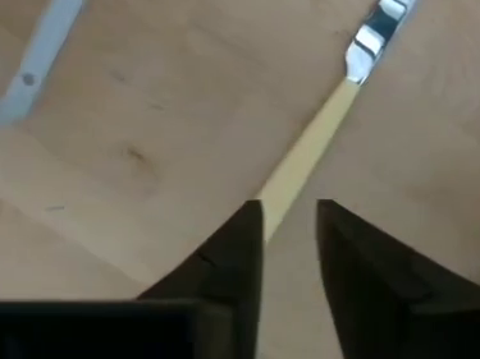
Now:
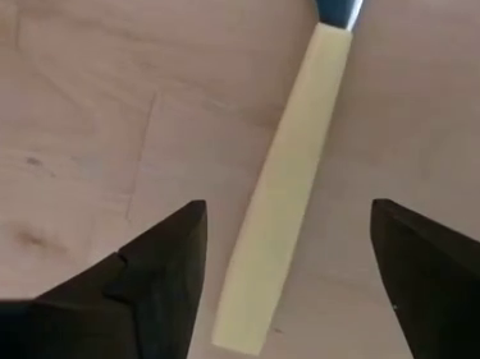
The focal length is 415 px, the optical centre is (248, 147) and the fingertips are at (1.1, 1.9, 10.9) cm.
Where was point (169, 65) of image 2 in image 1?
[261, 77]
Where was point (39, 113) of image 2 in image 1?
[174, 80]
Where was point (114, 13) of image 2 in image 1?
[243, 41]
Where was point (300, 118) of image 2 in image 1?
[317, 130]
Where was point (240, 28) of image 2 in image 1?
[303, 69]
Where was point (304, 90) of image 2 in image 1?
[327, 109]
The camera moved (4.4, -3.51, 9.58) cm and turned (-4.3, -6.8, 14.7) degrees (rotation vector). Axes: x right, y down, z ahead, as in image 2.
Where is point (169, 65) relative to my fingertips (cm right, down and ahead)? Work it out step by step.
Same point in image 1: (261, 77)
Lens distortion: small
Corrected for the turn = (261, 77) rotated by (4.3, 6.8, -14.7) degrees = (288, 37)
Disparity in x = 288 - 169 = 119 px
Pixels from centre = 288 - 248 = 40 px
Depth = (focal length · move right - pixels from centre · move ahead) / disparity = (415 · 4.4 - 40 · 9.58) / 119 = (1826 - 383.2) / 119 = 1442.8 / 119 = 12.1 cm
Right of the camera = (x - centre x) · depth / focal length = (169 - 248) · 12.1 / 415 = -2.3 cm
Down from the camera = (y - centre y) · depth / focal length = (65 - 147) · 12.1 / 415 = -2.4 cm
From the fingertips = (right, down, depth) - fingertips = (-2.3, -2.4, 12.1) - (1.1, 1.9, 10.9) = (-3.4, -4.3, 1.2) cm
Would closing now pinch that exact spot? no
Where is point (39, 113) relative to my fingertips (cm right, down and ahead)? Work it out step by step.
Same point in image 1: (174, 80)
Lens distortion: small
Corrected for the turn = (174, 80) rotated by (4.3, 6.8, -14.7) degrees = (204, 64)
Disparity in x = 204 - 39 = 165 px
Pixels from centre = 204 - 248 = -44 px
Depth = (focal length · move right - pixels from centre · move ahead) / disparity = (415 · 4.4 - (-44) · 9.58) / 165 = (1826 - (-421.52)) / 165 = 2247.52 / 165 = 13.6 cm
Right of the camera = (x - centre x) · depth / focal length = (39 - 248) · 13.6 / 415 = -6.8 cm
Down from the camera = (y - centre y) · depth / focal length = (113 - 147) · 13.6 / 415 = -1.1 cm
From the fingertips = (right, down, depth) - fingertips = (-6.8, -1.1, 13.6) - (1.1, 1.9, 10.9) = (-7.9, -3.0, 2.7) cm
Would closing now pinch that exact spot? no
